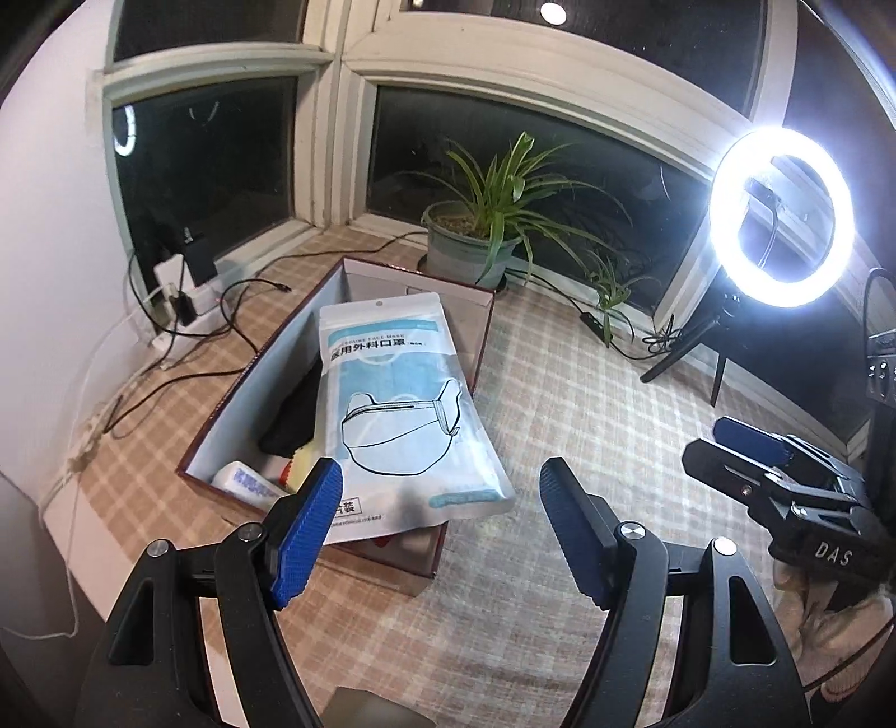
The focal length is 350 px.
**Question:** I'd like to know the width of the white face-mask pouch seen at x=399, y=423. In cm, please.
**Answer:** 11.2

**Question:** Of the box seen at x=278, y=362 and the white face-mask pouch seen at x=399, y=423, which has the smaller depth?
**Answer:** white face-mask pouch

